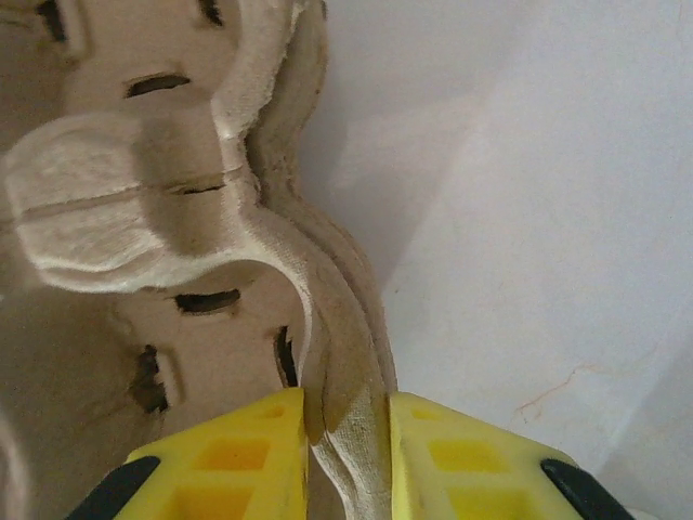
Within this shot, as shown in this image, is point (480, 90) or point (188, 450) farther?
point (480, 90)

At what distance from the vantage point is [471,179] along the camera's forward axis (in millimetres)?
166

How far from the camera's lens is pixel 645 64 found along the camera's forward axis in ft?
0.52

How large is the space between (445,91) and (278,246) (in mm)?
111

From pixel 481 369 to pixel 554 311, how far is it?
3.8 centimetres

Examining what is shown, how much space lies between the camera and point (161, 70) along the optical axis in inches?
4.45

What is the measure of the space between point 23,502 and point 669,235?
22.6 centimetres

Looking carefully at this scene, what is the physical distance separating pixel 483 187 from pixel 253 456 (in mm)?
133

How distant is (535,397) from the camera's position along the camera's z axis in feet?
0.58

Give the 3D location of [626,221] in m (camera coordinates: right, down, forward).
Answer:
(0.111, -0.015, 0.166)

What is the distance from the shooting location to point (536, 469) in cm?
6.1

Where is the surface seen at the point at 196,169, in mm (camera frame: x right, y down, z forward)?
(-31, -19, 90)

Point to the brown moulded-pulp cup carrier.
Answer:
(162,184)

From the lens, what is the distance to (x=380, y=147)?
6.55 inches

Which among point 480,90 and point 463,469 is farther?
point 480,90

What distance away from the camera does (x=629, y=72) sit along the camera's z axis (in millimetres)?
158

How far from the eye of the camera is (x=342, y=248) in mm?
95

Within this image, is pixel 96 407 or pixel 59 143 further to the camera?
pixel 96 407
